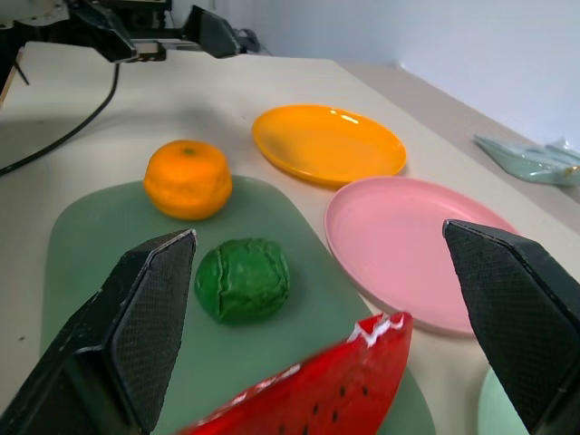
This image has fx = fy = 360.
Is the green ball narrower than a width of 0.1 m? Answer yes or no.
Yes.

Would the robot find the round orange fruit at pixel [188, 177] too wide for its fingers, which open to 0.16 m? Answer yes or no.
No.

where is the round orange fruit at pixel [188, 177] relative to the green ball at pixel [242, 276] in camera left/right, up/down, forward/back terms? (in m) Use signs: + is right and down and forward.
-0.051, -0.068, +0.063

